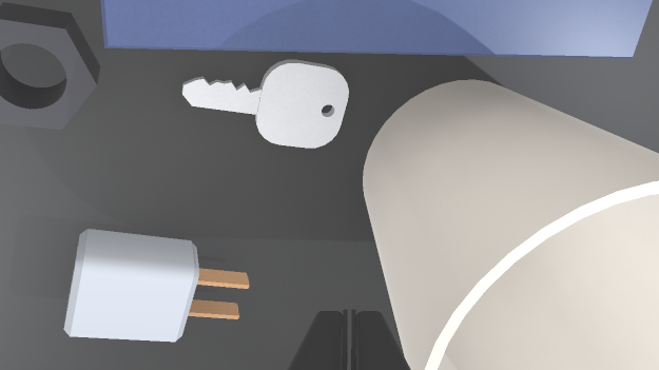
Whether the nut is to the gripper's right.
No
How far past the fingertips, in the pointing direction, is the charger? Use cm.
6.0
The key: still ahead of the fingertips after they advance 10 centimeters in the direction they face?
No
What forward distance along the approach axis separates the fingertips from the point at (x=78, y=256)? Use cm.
5.7
